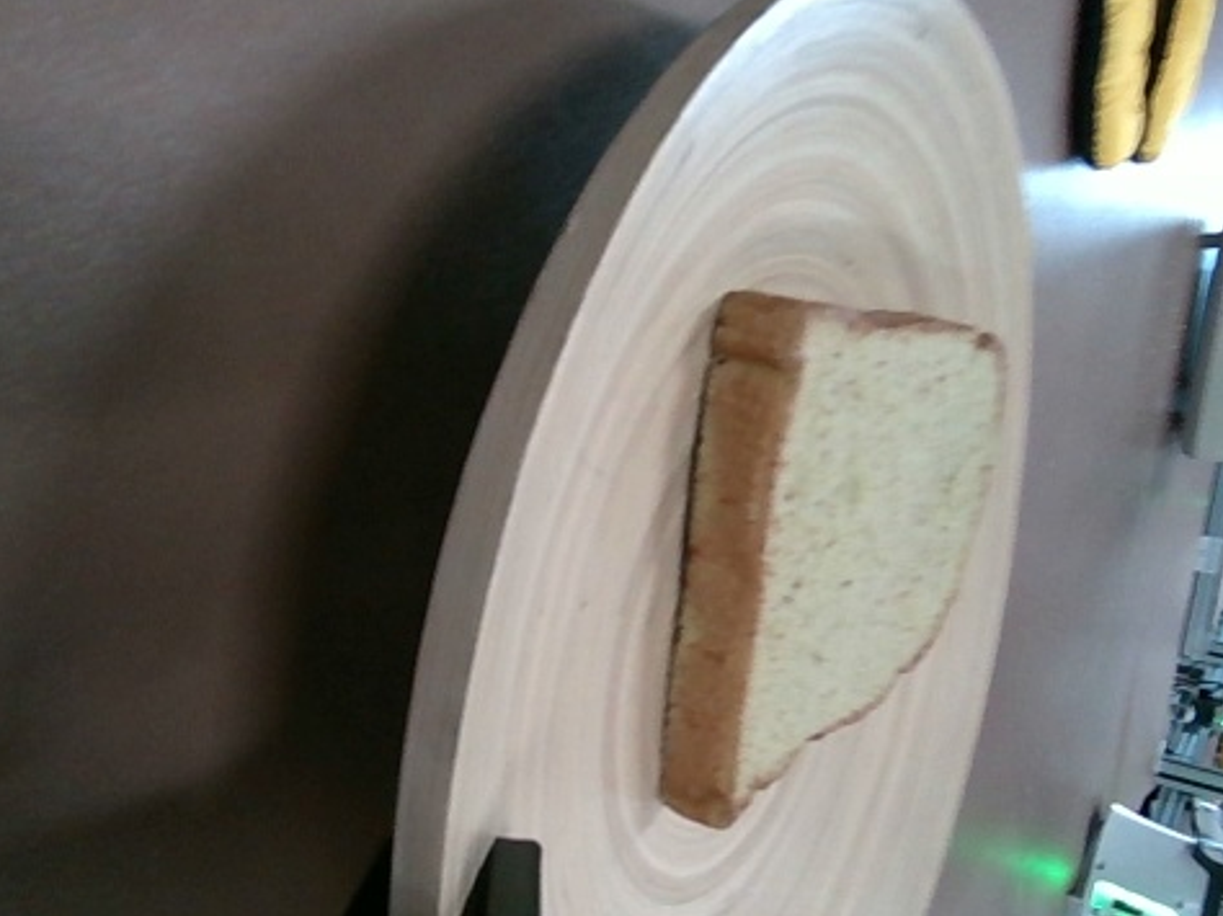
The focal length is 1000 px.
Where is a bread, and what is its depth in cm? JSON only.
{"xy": [842, 548], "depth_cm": 23.8}
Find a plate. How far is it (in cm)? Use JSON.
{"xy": [558, 576], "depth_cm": 17.1}
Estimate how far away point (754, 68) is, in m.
0.159
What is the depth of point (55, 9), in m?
0.117
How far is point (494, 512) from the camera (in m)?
0.122
